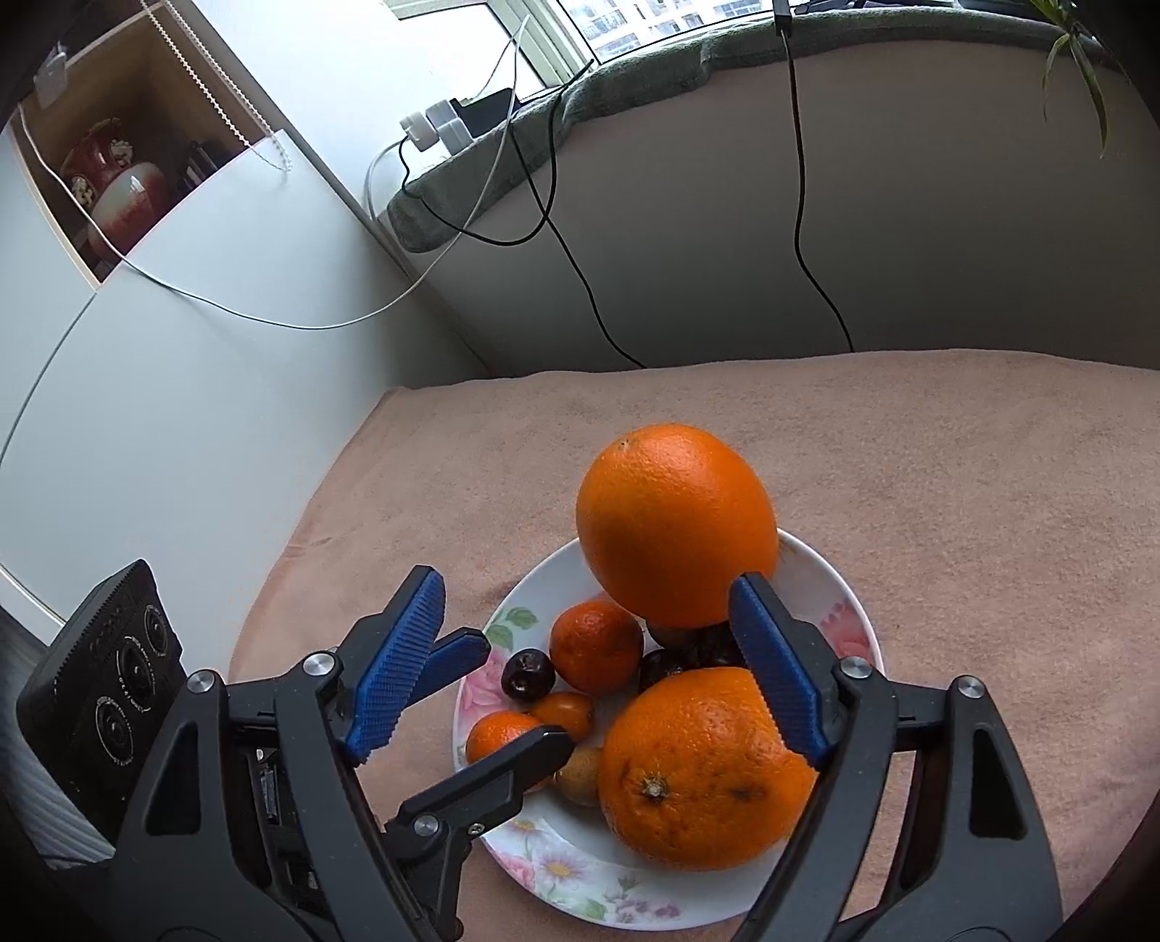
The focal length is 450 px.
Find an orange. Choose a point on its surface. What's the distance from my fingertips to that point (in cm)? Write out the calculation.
Where the fingertips would meet: pixel (586, 581), depth ≈ 12.9 cm
Orange: pixel (674, 514), depth ≈ 12.9 cm
Forward = object depth − fingertip depth = 12.9 − 12.9 = 0.0 cm
Right of the fingertips ≈ 2.6 cm
Down from the fingertips ≈ -2.0 cm
Total distance = √(forward² + right² + down²) = √(0.0² + 2.6² + (-2.0)²) = 3.3 cm
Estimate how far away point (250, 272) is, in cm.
37.6
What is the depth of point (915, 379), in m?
0.193
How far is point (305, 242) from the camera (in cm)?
42.7
